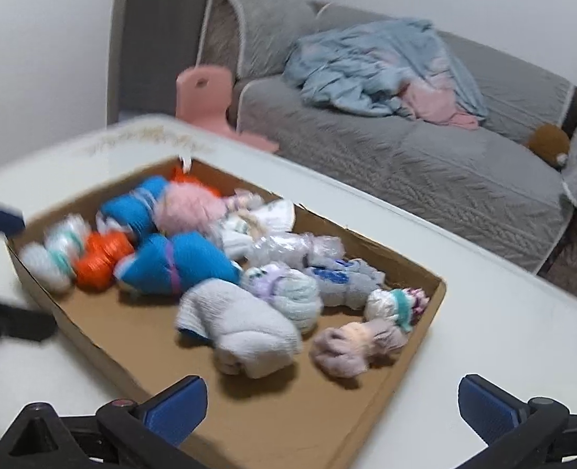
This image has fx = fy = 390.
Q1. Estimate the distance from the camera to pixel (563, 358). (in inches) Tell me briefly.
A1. Depth: 12.0 in.

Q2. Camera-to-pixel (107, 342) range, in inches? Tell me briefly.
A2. Somewhere near 10.0 in.

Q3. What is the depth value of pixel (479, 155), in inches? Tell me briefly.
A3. Close to 42.3 in.

